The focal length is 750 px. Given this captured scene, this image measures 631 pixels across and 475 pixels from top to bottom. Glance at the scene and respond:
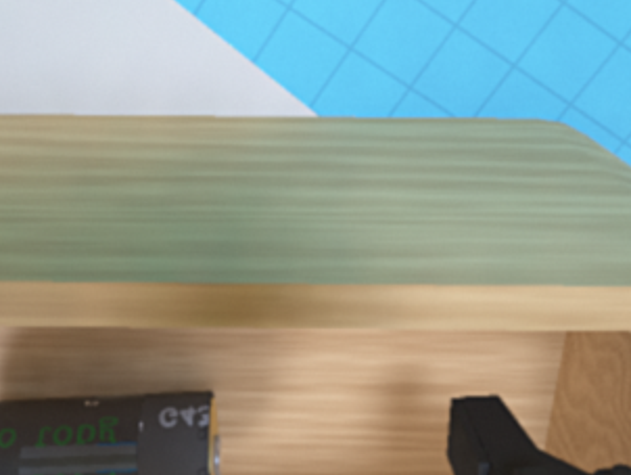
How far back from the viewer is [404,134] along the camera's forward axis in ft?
0.541

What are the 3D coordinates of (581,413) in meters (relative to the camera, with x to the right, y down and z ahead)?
(0.065, 0.043, 0.196)

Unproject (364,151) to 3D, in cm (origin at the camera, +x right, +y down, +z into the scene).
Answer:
(1.0, -1.8, 15.3)

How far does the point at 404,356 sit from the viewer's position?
0.203m

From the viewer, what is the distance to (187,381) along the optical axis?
0.201 m

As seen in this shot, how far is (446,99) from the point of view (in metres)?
0.178

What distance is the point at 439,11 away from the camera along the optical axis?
6.65 inches

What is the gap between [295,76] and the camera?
17.2 cm

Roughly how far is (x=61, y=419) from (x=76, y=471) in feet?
0.044

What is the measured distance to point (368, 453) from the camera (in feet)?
0.708

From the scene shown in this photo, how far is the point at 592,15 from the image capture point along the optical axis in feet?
0.566
